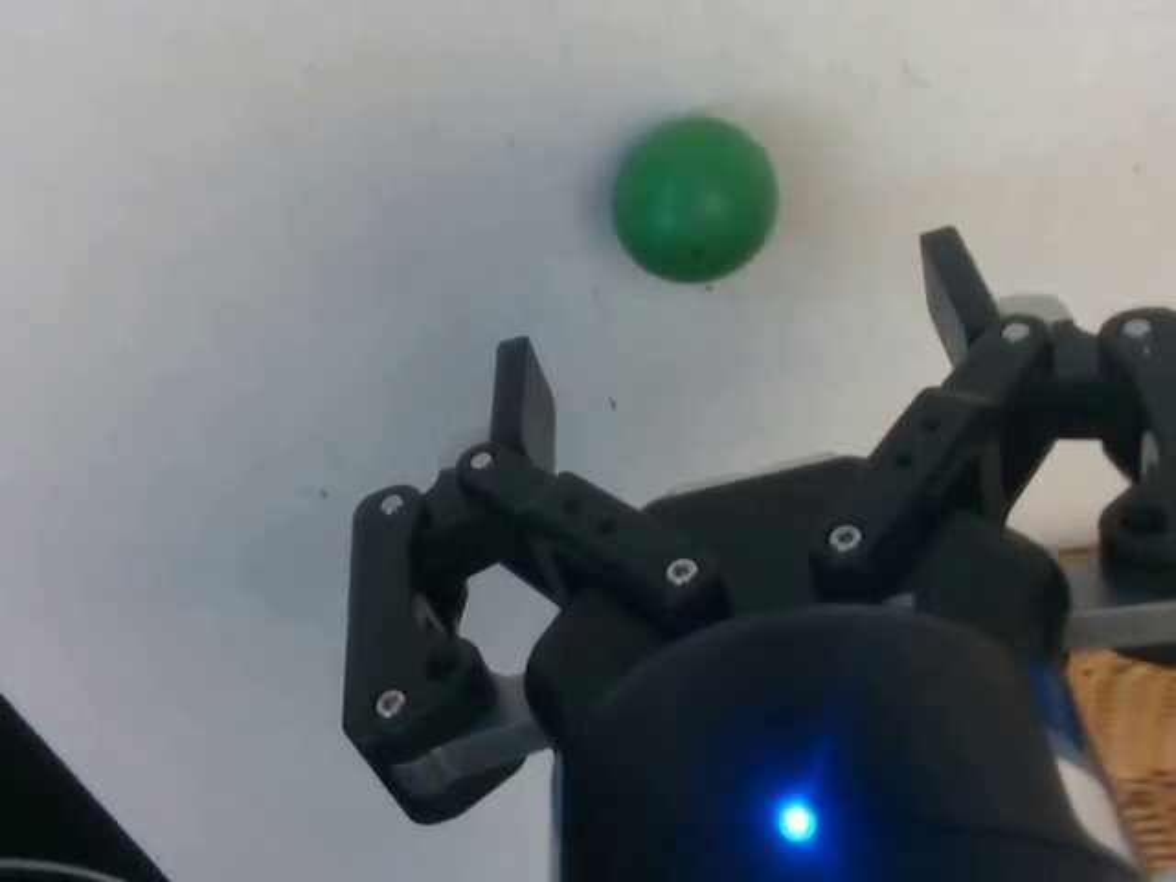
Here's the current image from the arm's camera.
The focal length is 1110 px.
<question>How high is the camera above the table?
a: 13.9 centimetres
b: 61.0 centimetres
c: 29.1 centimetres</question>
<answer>c</answer>
